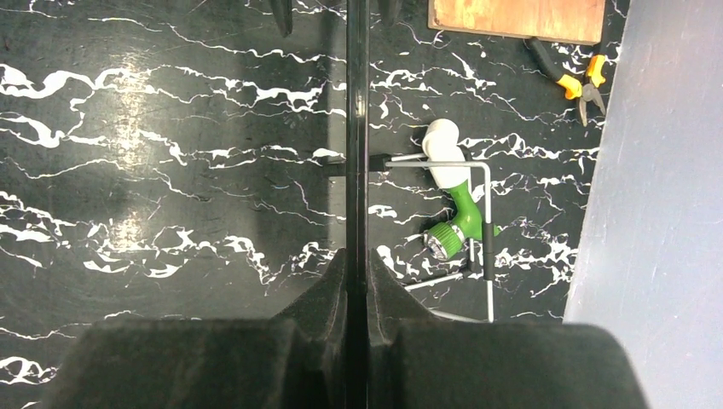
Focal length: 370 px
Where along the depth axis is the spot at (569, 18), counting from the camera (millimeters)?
Along the camera's viewing axis, the spot at (569, 18) is 421 mm out.
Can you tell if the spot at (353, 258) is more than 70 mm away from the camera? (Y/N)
Y
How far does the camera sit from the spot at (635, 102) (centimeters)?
The depth of the spot at (635, 102) is 44.2 cm.
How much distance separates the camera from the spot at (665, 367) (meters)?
The camera is separated from the spot at (665, 367) by 0.395 m.
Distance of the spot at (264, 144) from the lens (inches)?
The spot at (264, 144) is at a depth of 14.3 in.
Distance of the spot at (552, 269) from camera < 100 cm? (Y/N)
Y
